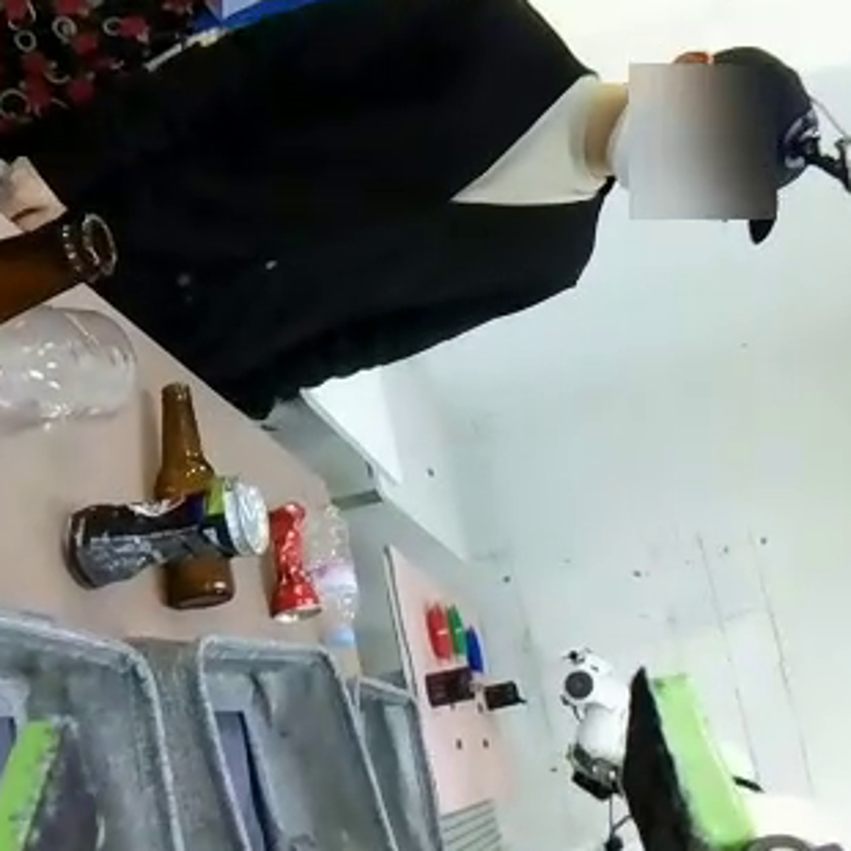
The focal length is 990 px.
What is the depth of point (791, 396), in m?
3.344
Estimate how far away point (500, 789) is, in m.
2.738
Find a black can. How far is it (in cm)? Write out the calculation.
Position in the image: (157, 533)
Edge pixels: (66, 552), (267, 510)
Size in pixels = √((267 − 66)² + (552 − 510)²) = 205 px
Real size ≈ 13.9 cm
Depth = focal length × real size ÷ size in pixels = 990 × 13.9 ÷ 205 = 67.1 cm
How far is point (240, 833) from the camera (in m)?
0.570
